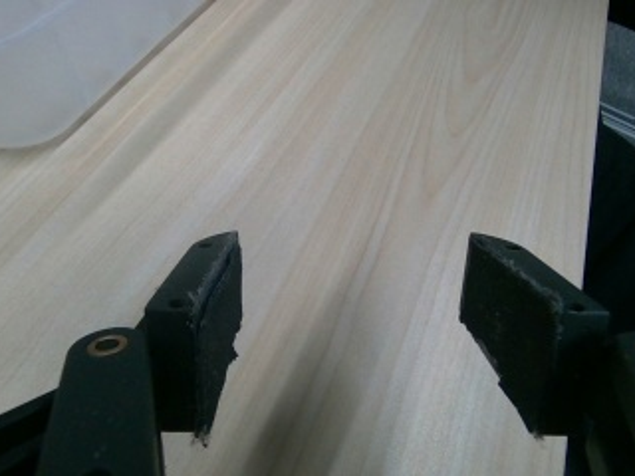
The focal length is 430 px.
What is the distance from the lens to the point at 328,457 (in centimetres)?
12.4

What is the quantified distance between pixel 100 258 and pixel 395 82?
154mm

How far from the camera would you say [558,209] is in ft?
0.614

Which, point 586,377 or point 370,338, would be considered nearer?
point 586,377

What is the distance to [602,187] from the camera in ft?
0.959

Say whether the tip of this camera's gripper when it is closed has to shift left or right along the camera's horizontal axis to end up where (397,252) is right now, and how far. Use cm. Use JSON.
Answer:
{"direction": "right", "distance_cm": 2.1}

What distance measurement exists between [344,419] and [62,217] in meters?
0.116

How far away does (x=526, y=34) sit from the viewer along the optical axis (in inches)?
9.84

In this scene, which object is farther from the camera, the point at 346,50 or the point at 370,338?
the point at 346,50

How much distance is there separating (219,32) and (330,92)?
2.47 inches

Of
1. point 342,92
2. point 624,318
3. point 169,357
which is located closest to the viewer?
point 169,357

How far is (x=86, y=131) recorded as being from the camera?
16.6 centimetres

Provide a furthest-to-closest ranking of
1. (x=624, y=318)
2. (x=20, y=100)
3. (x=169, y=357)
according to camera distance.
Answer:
(x=624, y=318) → (x=20, y=100) → (x=169, y=357)

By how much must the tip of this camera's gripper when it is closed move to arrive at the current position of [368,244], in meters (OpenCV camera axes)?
(0.009, -0.004, 0.049)

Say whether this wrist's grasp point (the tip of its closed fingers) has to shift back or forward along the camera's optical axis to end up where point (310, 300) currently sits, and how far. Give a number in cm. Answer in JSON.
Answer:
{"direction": "forward", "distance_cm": 3.5}

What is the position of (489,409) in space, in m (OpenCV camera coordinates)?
(0.055, 0.055, 0.139)

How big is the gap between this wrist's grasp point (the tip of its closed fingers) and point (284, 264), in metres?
0.045

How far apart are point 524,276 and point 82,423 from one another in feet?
0.240

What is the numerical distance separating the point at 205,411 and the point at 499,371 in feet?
0.186

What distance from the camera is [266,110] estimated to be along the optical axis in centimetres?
18.7

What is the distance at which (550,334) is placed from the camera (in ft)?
0.232

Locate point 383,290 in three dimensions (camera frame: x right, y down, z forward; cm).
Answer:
(2.4, 1.9, 15.4)

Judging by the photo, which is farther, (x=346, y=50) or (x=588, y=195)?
(x=346, y=50)

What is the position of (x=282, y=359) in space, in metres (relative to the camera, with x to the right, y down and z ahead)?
(-0.011, 0.039, 0.136)

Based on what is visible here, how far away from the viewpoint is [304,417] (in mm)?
129

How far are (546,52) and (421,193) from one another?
0.461ft

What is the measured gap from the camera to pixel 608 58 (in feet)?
4.623
